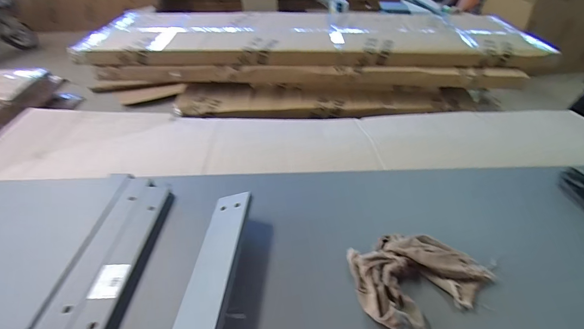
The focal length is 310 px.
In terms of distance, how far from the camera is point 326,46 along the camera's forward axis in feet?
4.355

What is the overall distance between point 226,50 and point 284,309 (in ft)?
3.230

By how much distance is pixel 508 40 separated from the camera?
1332 mm

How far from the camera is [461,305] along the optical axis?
477 mm

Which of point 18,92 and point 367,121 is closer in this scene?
point 367,121

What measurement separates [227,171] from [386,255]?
1.451 ft

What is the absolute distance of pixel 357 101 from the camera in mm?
1281

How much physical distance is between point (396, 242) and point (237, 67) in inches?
39.40

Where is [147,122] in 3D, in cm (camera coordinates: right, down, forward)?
(-45.9, -13.4, 101.8)

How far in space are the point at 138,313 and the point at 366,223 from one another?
0.505 metres

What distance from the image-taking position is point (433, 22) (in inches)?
61.13

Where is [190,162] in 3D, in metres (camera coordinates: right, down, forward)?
(-0.260, -0.006, 0.816)

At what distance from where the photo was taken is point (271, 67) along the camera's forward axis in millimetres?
1307

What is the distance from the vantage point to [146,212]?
62.8 cm

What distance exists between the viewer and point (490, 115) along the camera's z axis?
1124 mm

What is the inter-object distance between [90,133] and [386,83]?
1.082 m

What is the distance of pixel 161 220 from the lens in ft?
2.057

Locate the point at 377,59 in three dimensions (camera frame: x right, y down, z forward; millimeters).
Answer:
(349, -427, 1267)

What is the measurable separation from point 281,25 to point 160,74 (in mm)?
569

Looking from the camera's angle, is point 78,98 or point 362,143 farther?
point 78,98

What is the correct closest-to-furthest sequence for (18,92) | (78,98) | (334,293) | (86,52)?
(334,293), (86,52), (18,92), (78,98)

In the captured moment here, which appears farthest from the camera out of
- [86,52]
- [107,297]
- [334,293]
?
[86,52]

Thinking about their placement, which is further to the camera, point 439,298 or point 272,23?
point 272,23
